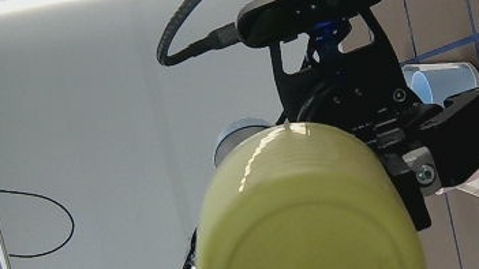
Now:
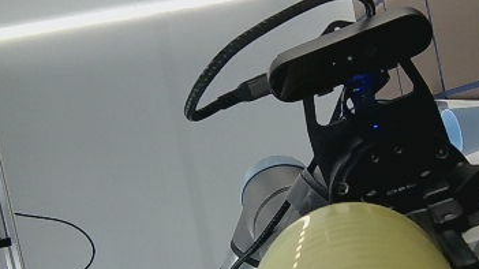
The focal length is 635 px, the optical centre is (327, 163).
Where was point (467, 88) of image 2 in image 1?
[438, 51]
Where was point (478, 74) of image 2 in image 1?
[448, 37]
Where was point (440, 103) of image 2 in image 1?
[411, 65]
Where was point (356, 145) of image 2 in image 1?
moved
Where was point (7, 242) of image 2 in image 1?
out of view
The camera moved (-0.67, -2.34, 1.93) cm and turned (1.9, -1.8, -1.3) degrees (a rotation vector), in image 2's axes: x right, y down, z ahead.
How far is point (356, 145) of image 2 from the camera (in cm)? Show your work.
Same point in image 1: it moved, so can't triangulate
Depth by eye ≈ 31.9 cm
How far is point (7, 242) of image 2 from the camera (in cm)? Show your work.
Same point in image 1: out of view, so can't triangulate
Depth by eye ≈ 146.4 cm
